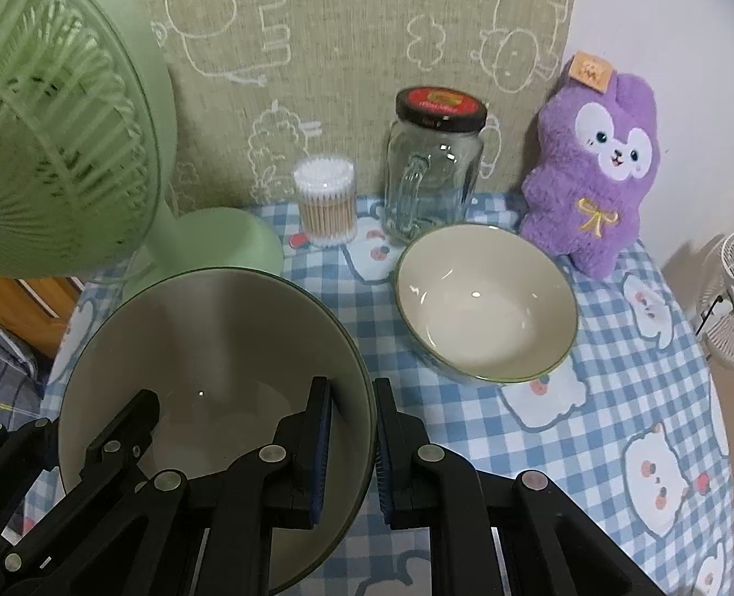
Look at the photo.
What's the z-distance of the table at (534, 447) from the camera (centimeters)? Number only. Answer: 20.4
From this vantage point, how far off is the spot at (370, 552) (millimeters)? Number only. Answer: 166
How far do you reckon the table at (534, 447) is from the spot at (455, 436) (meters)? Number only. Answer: 0.062
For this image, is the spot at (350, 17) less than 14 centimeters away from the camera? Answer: nope
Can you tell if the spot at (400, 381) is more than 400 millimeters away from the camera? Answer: nope
